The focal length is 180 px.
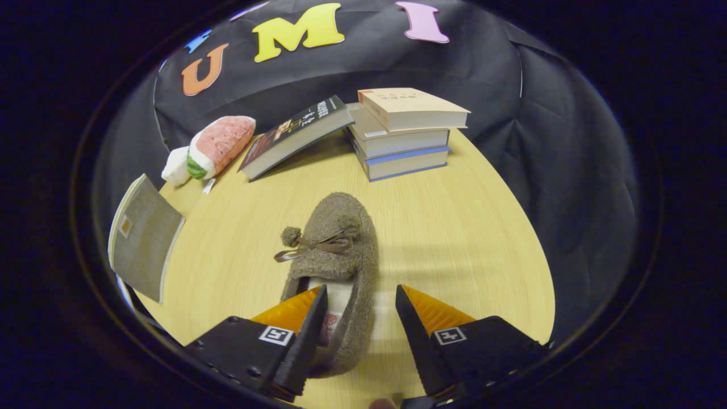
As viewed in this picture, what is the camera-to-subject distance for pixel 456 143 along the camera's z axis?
39.3cm

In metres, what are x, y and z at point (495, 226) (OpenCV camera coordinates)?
(0.180, 0.032, 0.213)

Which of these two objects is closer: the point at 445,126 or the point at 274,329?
the point at 274,329

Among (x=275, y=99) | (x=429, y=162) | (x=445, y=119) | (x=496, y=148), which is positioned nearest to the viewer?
(x=445, y=119)

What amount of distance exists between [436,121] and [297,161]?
0.305 meters

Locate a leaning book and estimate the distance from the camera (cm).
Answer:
(295, 136), 29.8 cm

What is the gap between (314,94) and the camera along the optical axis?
1.692ft

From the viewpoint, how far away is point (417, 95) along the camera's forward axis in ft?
1.006

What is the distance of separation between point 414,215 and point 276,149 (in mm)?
287

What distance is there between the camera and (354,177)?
323mm

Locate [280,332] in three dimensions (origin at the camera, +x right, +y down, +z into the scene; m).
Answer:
(-0.044, 0.071, 0.060)

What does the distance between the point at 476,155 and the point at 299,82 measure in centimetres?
63.8

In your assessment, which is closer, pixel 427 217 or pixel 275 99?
pixel 427 217

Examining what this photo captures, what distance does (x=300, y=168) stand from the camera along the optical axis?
36.1 cm

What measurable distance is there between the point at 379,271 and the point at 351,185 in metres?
0.176

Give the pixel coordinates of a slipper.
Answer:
[335,267]

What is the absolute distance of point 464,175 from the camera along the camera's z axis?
30.6 centimetres

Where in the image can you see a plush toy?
(213,146)

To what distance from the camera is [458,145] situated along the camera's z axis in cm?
38.6

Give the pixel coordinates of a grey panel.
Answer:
[145, 238]

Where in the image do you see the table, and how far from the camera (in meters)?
(454, 227), 0.223 meters

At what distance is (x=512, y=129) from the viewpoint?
0.539 metres
